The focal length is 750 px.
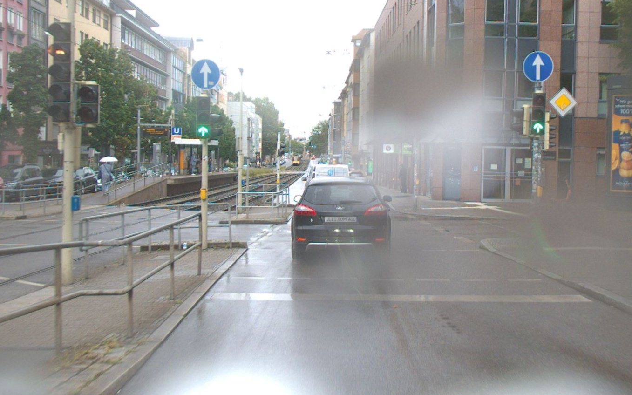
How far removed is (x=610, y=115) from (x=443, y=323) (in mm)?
22543

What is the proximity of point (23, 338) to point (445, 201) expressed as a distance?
2788 cm

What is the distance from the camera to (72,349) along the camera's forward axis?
6677mm

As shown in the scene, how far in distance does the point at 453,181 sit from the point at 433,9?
340 inches

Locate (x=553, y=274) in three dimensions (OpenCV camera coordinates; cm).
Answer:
(365, 113, 1149)

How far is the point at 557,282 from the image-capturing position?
10830 millimetres

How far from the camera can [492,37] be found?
3428 cm

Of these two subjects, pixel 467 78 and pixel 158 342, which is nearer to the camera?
pixel 158 342

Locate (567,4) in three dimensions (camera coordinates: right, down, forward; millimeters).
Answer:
(12425, -9072, 36385)

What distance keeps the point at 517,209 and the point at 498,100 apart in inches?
297

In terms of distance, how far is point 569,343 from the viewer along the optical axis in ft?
22.8

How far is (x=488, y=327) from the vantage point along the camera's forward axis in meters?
7.72

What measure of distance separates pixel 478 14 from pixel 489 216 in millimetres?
12210

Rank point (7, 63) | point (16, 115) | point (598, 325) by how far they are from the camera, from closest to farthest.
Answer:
1. point (598, 325)
2. point (16, 115)
3. point (7, 63)

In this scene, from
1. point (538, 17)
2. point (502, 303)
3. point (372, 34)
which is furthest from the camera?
point (372, 34)

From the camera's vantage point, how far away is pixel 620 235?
58.6ft

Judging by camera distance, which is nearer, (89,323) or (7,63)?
(89,323)

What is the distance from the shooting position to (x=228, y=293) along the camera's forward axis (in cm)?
986

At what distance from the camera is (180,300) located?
29.7 feet

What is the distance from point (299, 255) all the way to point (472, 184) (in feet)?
75.5

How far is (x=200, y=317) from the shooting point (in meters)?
8.35

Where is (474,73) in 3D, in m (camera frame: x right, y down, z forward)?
(7.30, -5.46, 34.27)
